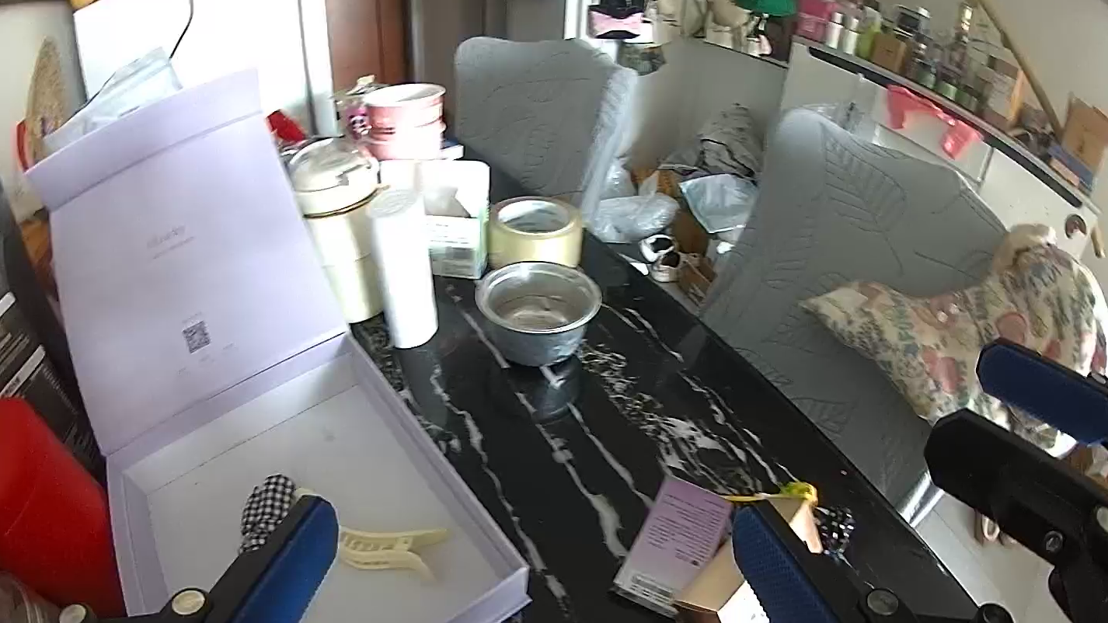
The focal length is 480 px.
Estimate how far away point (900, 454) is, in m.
0.398
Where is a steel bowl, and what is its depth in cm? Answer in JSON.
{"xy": [538, 310], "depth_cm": 43.6}
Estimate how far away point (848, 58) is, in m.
1.037
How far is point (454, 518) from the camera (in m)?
0.289
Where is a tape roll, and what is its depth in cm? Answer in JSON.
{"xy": [552, 240], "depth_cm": 46.2}
